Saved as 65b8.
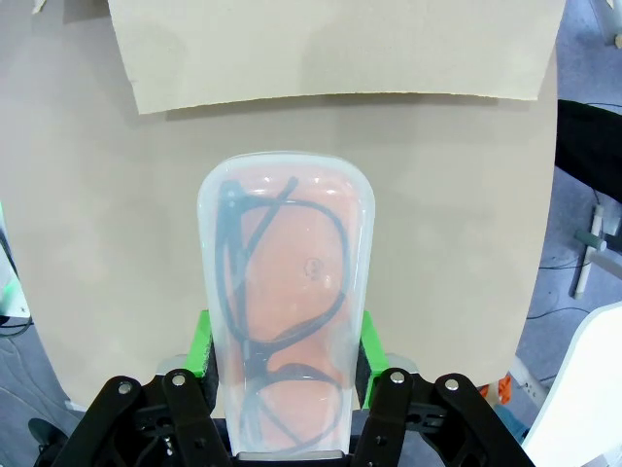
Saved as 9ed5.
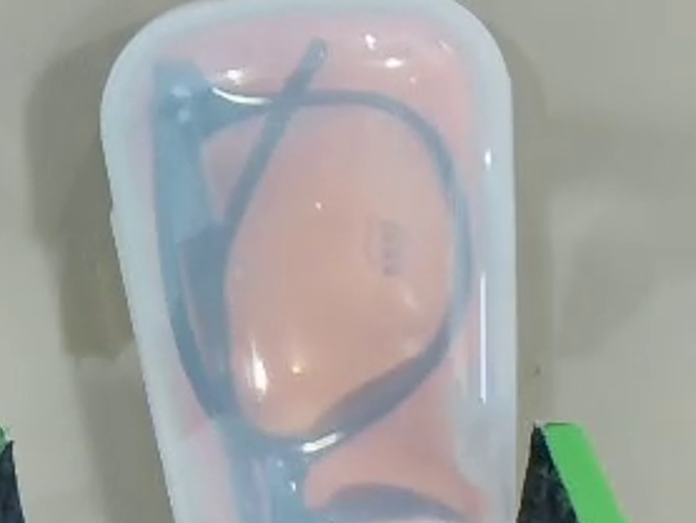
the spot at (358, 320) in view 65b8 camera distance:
12.3 cm
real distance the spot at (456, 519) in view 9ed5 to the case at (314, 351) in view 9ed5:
4.7 cm
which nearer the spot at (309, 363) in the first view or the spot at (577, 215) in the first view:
the spot at (309, 363) in the first view
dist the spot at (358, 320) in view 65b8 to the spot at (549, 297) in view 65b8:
178.2 cm
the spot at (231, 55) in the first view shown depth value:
21.2 cm
